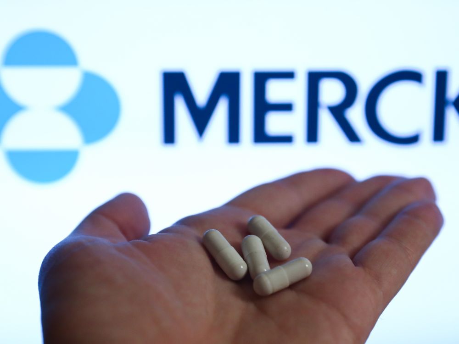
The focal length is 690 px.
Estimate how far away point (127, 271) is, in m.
0.209
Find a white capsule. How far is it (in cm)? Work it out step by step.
Position in the image: (282, 276)
Edge pixels: (254, 289), (311, 263)
Span in pixels = √((311 − 254)² + (289 − 263)²) = 63 px
True span ≈ 2.0 cm
Depth = focal length × true span / span in pixels = 690 × 2.0 / 63 = 21.9 cm
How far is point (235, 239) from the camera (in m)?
0.247
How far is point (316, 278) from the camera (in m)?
0.222
